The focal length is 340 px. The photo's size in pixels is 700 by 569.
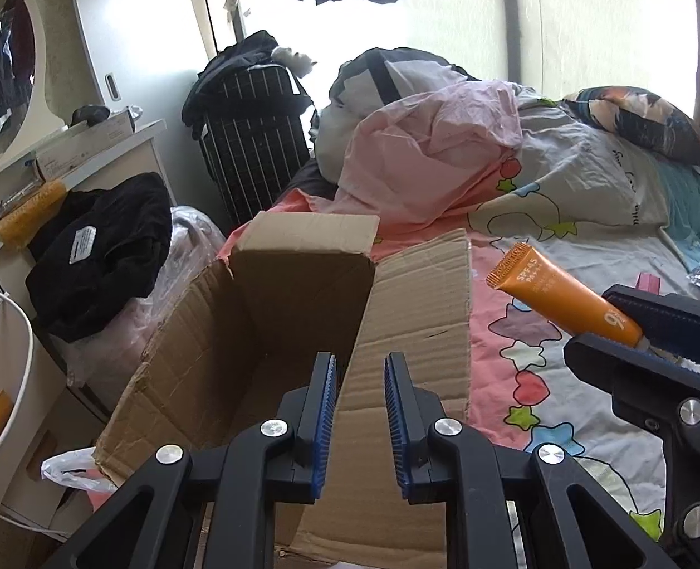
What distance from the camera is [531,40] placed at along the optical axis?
975 mm

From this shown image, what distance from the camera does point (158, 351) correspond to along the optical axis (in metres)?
0.253

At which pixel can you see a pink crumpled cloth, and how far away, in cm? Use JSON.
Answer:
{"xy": [426, 156], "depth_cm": 54.7}

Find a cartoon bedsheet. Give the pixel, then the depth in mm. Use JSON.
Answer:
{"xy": [566, 396], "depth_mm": 314}

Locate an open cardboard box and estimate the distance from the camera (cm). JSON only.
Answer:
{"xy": [238, 340], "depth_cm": 36.8}

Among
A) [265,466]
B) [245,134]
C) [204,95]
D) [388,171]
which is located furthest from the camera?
[245,134]

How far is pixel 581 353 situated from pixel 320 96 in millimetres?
1176

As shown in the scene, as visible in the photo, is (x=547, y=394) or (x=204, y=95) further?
(x=204, y=95)

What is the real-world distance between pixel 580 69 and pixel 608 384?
157.0cm

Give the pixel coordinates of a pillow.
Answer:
[643, 122]

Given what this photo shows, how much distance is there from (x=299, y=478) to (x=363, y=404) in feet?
0.392

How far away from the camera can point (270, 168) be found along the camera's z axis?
0.927 m

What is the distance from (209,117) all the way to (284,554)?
95.7 centimetres

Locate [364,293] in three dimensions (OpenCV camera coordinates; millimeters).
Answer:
(14, 9, 327)

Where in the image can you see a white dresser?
[28,423]

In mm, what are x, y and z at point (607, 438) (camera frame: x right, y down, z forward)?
(276, 169, 264)

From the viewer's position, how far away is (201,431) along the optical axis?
302 mm

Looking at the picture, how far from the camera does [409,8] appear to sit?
3.275ft

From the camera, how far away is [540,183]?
52.3 cm

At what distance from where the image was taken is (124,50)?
67.8 centimetres

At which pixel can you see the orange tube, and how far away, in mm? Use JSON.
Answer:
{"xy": [554, 292], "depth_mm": 94}

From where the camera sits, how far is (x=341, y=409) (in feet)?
0.617

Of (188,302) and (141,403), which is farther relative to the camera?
(188,302)
